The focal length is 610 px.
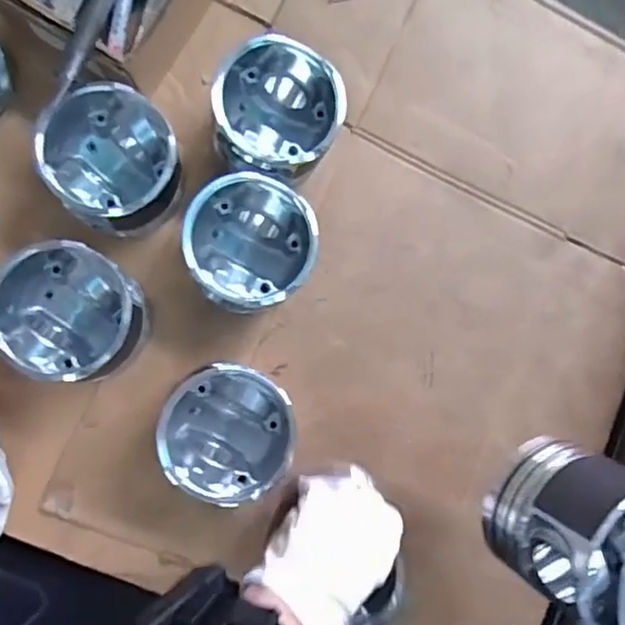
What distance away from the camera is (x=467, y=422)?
0.640 m

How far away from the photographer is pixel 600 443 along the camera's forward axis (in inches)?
25.67

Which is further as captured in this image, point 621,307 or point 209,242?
point 621,307

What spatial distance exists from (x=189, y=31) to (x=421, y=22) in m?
0.245

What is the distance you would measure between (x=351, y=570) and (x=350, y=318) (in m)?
0.258

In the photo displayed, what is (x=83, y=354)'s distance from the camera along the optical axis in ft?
1.740

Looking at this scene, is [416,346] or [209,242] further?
[416,346]

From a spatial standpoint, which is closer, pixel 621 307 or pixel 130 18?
pixel 130 18

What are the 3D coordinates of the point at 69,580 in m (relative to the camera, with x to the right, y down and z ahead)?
(-0.233, 0.257, 0.585)

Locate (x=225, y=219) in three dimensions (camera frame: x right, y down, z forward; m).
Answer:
(-0.080, -0.085, 0.559)

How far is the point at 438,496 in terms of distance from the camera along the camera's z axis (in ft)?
2.080

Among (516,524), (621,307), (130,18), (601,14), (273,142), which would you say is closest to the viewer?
(516,524)

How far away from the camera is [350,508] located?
452 mm

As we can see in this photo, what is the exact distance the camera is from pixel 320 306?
60.9 cm

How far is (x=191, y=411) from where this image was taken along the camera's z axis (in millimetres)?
555

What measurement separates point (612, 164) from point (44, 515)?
0.690m

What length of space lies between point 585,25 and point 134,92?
49.8 centimetres

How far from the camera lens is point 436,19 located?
656 mm

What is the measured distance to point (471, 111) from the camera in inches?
26.30

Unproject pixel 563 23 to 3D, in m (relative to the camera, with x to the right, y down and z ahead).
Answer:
(0.276, -0.319, 0.673)

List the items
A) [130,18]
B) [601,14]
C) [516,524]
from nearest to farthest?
[516,524] → [130,18] → [601,14]

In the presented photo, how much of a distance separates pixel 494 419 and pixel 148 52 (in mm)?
513

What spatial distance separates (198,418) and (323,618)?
0.702 feet
